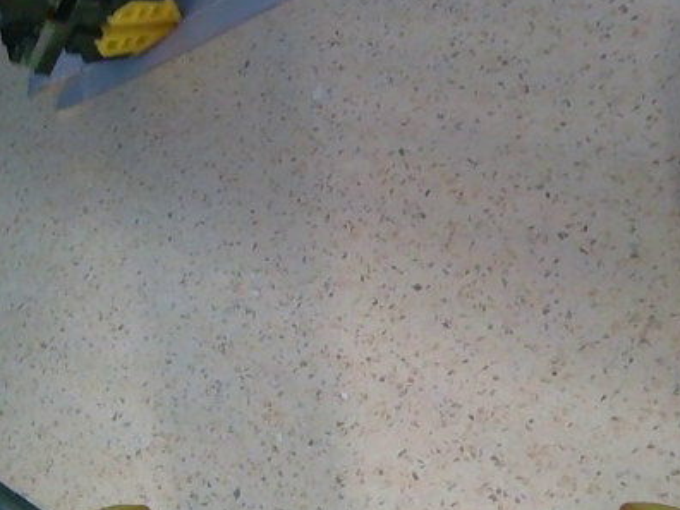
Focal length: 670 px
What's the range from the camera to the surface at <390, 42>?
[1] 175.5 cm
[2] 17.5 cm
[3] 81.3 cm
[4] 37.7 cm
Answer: 4
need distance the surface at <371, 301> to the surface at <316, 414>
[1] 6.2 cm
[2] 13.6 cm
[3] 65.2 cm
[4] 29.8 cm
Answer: 1
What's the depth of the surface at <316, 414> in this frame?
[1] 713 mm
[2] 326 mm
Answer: 2
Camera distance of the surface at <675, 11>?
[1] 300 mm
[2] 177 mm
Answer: 1
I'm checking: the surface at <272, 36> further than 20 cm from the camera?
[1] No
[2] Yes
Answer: 2
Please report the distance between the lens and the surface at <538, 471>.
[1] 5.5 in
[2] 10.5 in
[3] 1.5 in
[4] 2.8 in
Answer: 2
